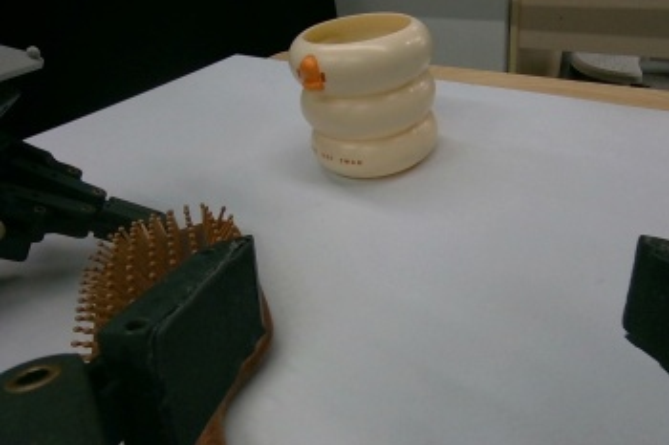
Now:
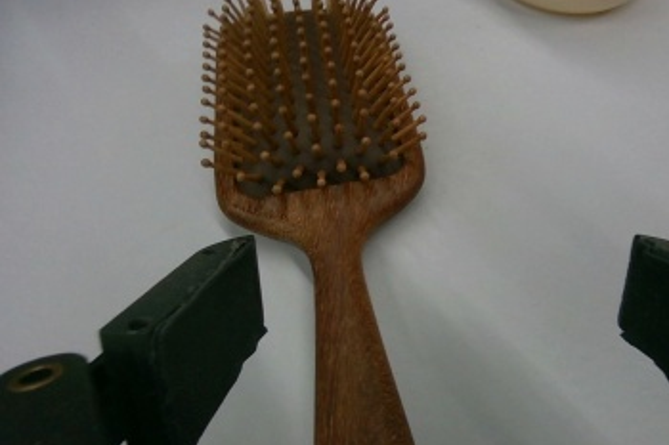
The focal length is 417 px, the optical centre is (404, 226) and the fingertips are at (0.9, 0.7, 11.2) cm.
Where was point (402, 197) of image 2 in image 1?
[255, 357]
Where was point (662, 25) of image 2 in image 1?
[460, 165]
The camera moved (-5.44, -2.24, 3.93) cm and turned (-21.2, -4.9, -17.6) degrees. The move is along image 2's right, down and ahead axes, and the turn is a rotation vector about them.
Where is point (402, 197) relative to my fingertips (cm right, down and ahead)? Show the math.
In image 1: (255, 357)
Lens distortion: small
Corrected for the turn = (255, 357) rotated by (21.2, 4.9, 17.6) degrees = (290, 157)
Shift in x = 290 - 402 = -112 px
Pixels from centre = 290 - 404 = -114 px
Depth = (focal length * move right - pixels from centre * move ahead) / shift = (417 * (-5.44) - (-114) * 3.93) / (-112) = (-2268.48 - (-448.02)) / (-112) = -1820.46 / (-112) = 16.3 cm
Right of the camera = (x - centre x) * depth / focal length = (402 - 404) * 16.3 / 417 = -0.1 cm
Down from the camera = (y - centre y) * depth / focal length = (197 - 226) * 16.3 / 417 = -1.1 cm
From the fingertips = (right, down, depth) - fingertips = (-0.1, -1.1, 16.3) - (0.9, 0.7, 11.2) = (-1.0, -1.8, 5.1) cm
Between the fingers? no
